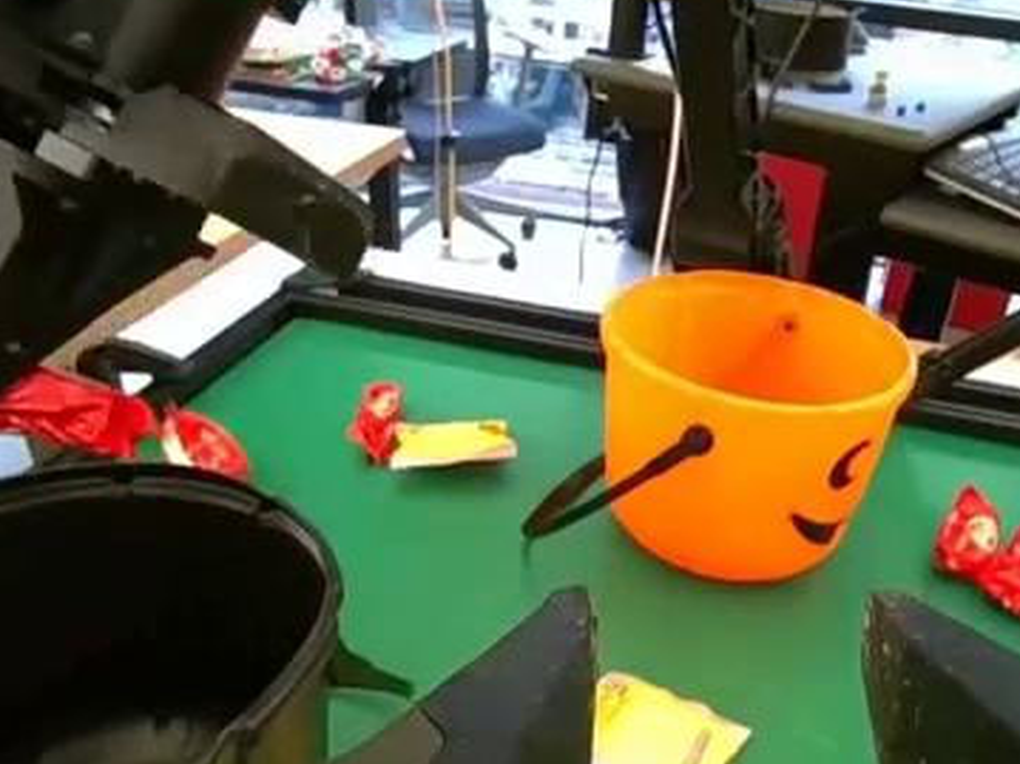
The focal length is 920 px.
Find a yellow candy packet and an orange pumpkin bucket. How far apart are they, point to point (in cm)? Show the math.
Yellow candy packet: at (436, 444), depth ≈ 60.0 cm
Orange pumpkin bucket: at (760, 370), depth ≈ 61.4 cm
Gap in the image plane ≈ 21.9 cm
Depth gap = 61.4 - 60.0 = 1.4 cm
Distance = sqrt(gap in the image plane^2 + depth gap^2) = sqrt(21.9^2 + 1.4^2) = 21.9 cm
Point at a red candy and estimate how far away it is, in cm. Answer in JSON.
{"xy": [967, 543], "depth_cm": 56.5}
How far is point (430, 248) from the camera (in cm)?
295.7
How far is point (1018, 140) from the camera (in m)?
1.130
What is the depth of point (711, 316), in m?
0.598
